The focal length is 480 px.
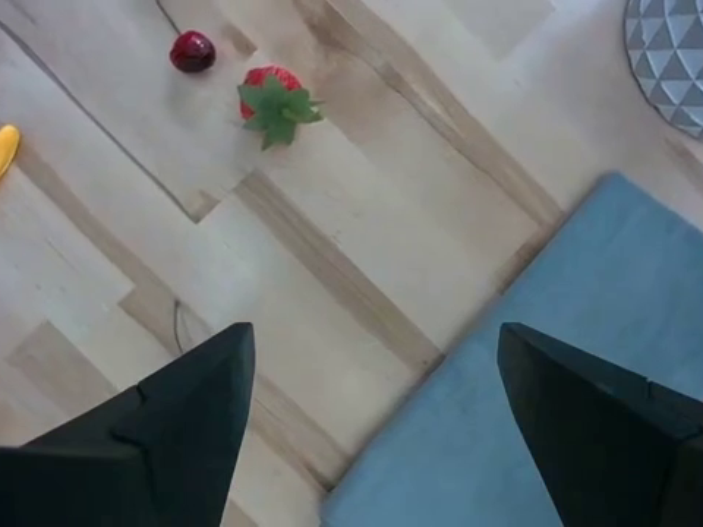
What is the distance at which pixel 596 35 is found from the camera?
0.260m

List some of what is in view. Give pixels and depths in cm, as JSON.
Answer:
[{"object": "grey slab", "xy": [640, 293], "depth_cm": 24.6}]

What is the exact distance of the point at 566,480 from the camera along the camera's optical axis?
0.083 metres

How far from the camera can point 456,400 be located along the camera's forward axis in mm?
244

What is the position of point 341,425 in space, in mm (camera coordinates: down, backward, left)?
(84, -249, 5)

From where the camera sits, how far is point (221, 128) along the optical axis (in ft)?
0.807

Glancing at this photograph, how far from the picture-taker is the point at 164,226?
0.244 meters

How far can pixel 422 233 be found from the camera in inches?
9.96

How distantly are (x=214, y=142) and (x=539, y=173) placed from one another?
6.82 inches

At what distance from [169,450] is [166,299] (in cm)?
19.6

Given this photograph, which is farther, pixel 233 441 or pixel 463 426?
pixel 463 426

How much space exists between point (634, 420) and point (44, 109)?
0.281m

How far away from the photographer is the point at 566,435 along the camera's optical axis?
0.083 metres

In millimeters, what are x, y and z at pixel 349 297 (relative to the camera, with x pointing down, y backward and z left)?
(18, -250, 1)

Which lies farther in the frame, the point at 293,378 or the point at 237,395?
the point at 293,378

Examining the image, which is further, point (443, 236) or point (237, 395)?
point (443, 236)

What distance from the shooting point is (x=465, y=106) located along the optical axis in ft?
0.837

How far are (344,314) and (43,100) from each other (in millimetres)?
190
